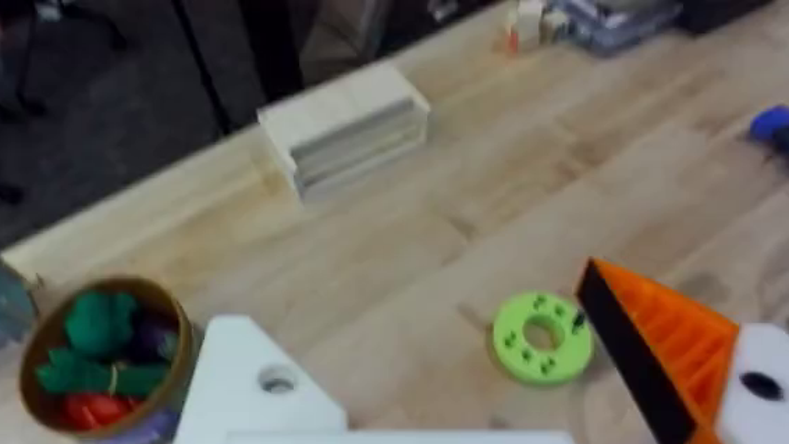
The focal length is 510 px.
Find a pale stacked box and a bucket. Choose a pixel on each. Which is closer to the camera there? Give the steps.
Pale stacked box: at (348, 124), depth ≈ 59.5 cm
Bucket: at (106, 365), depth ≈ 43.6 cm
Depths: 43.6 < 59.5
Closer to the camera: bucket
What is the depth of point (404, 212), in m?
0.587
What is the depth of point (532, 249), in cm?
54.4
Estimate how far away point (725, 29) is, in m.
0.699
